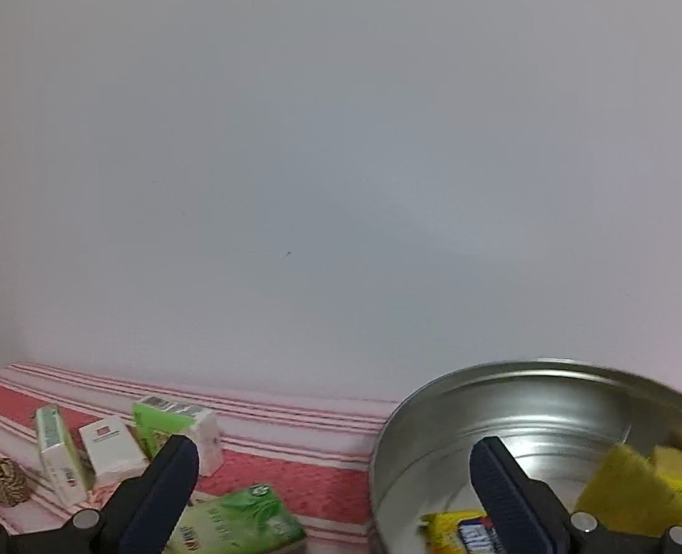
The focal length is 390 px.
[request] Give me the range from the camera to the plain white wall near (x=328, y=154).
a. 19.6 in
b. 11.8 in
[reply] b
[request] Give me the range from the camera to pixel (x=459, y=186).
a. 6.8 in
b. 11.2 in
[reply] b
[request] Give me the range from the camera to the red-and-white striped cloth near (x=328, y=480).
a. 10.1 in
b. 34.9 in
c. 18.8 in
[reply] a
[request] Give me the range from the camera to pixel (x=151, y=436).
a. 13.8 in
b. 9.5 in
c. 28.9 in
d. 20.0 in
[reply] b
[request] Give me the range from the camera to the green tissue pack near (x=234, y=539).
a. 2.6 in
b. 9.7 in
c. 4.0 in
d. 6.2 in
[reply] d
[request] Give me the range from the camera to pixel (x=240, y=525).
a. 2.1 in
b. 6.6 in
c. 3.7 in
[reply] b
